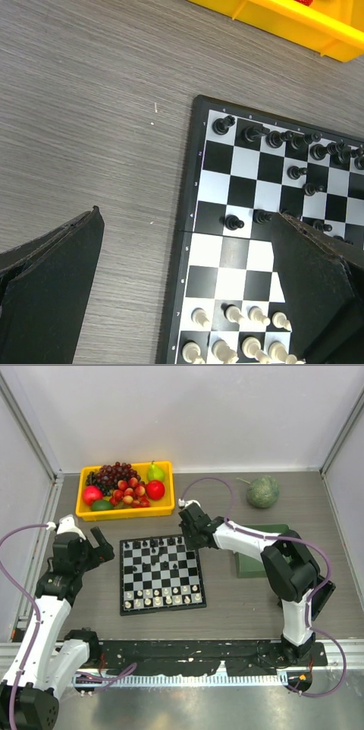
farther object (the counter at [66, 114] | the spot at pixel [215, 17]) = The spot at pixel [215, 17].
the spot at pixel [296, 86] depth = 35.8 centimetres.
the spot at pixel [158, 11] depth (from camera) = 31.7 centimetres.
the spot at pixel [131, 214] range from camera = 29.4 centimetres.
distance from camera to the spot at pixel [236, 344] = 29.6 centimetres.
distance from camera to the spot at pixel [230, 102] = 33.2 centimetres.
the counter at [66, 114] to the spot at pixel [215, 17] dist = 19.8 centimetres.
